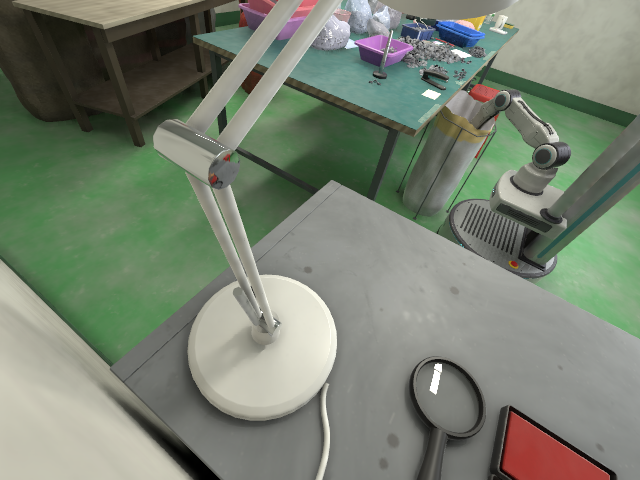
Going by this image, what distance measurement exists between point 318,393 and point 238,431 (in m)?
0.087

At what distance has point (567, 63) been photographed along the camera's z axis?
3.654 meters

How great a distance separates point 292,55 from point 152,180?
200.8cm

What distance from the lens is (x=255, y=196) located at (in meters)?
1.860

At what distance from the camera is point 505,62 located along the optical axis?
397.3 cm

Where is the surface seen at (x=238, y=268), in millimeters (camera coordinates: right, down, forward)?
(-60, 21, 216)

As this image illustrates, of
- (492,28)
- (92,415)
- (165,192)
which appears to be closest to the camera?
(92,415)

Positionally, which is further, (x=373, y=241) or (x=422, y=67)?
(x=422, y=67)

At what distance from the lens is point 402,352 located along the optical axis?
366mm

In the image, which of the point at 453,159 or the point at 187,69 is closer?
the point at 453,159

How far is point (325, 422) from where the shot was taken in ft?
0.979

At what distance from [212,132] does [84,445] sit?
2.471m

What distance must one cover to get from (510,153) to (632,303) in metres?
1.580

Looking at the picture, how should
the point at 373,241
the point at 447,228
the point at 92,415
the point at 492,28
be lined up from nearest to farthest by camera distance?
the point at 92,415, the point at 373,241, the point at 447,228, the point at 492,28

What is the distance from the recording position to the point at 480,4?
0.212 meters

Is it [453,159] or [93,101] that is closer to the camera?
[453,159]

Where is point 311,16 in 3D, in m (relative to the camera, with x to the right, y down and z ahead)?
(-0.004, -0.096, 0.126)

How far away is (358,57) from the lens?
1.609 meters

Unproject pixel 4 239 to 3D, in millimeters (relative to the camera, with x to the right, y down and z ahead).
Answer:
(-1510, -2, 1406)

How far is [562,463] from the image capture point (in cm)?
29.7

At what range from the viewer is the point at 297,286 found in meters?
0.387

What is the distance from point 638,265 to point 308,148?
239.9 cm

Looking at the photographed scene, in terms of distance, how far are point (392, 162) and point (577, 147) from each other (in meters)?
2.246
